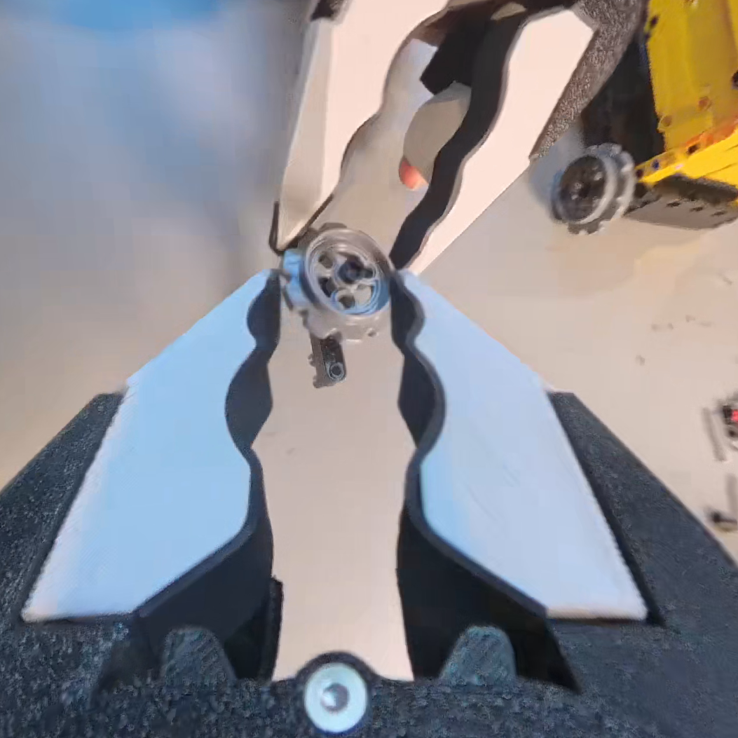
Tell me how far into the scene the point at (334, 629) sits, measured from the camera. Maybe 21.2 centimetres.
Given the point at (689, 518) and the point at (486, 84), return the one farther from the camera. The point at (486, 84).
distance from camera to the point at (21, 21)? Somewhere near 19.7 centimetres.
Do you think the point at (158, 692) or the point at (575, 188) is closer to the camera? The point at (158, 692) is closer.
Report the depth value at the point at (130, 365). I'd estimate 19.7 centimetres.
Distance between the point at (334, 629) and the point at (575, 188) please About 21.0 centimetres apart.
